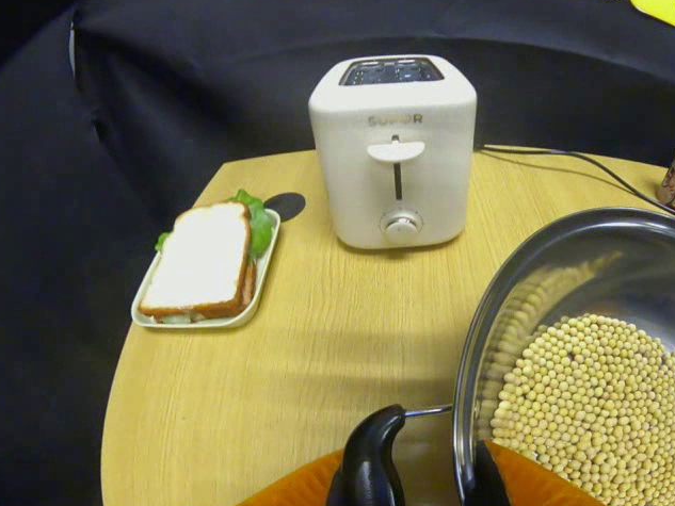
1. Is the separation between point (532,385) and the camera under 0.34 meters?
Yes
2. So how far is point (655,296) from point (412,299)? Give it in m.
My estimate is 0.191 meters.
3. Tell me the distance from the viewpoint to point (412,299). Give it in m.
About 0.263 meters from the camera.
